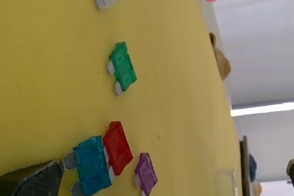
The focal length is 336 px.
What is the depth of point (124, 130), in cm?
15.8
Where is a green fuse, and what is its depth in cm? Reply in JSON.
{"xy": [122, 66], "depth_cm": 15.4}
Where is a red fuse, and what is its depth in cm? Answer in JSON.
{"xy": [118, 148], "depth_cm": 14.0}
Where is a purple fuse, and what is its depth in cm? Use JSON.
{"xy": [145, 173], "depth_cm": 16.5}
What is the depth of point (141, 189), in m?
0.164
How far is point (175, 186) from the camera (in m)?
0.227
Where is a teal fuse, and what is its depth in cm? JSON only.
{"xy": [91, 166], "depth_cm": 11.5}
